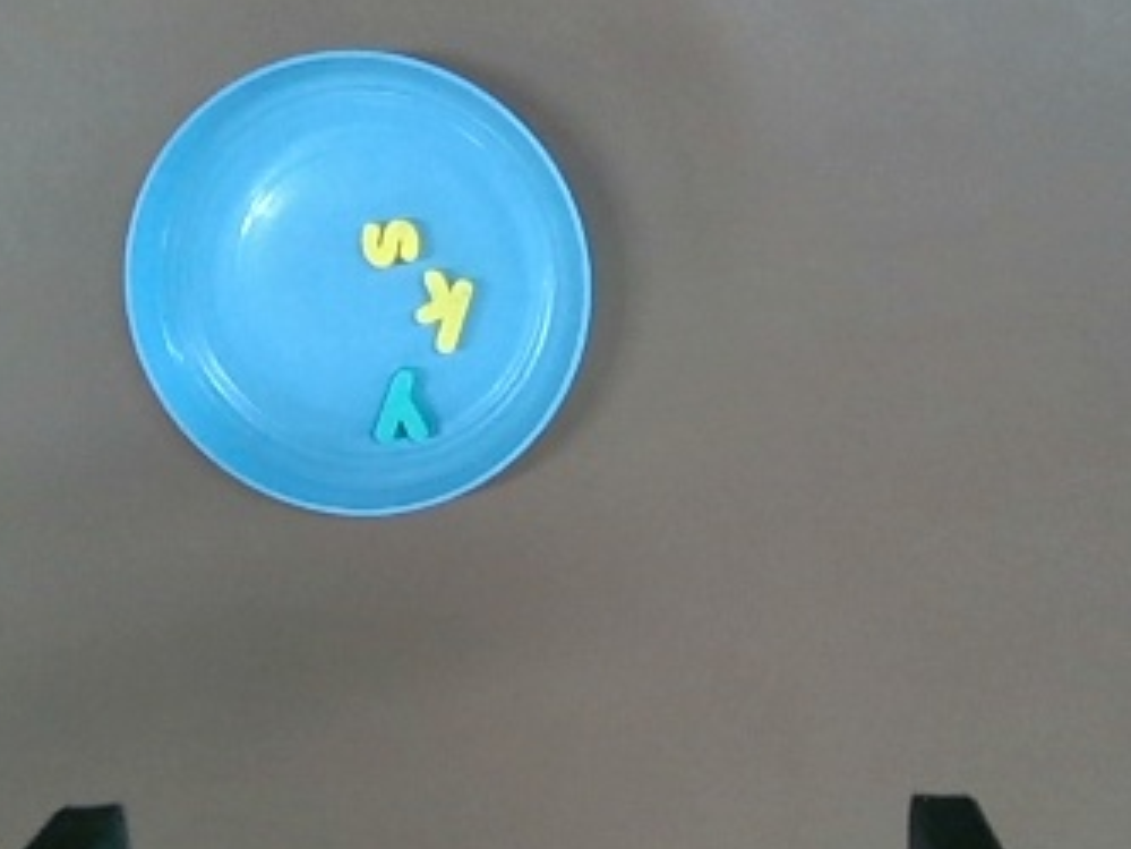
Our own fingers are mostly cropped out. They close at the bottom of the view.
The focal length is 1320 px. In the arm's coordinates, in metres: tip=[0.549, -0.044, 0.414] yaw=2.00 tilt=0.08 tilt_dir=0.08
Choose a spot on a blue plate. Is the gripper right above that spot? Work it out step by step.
Blue plate: at (293, 361)
Going straight down, the gripper lands at: (613, 308)
Gap right in the image ≈ -0.140 m
Gap up in the image ≈ -0.020 m
Image right, in the arm's axes = (cos(yaw), sin(yaw)) = (cos(2.00), sin(2.00)) = (-0.416, 0.909)
Image up, in the arm's axes = (-sin(yaw), cos(yaw)) = (-0.909, -0.416)
Move = gap right · image right + gap up · image up = -0.140 · (-0.416, 0.909) + (-0.020) · (-0.909, -0.416) = (0.076, -0.119) m
Goal = tip + move = (0.549, -0.044) + (0.076, -0.119) = (0.625, -0.163) m
Length of the move = √(0.076² + (-0.119)²) = 0.141 m
Lined up (within 0.02 m)? 0.141 ≥ 0.02, so no
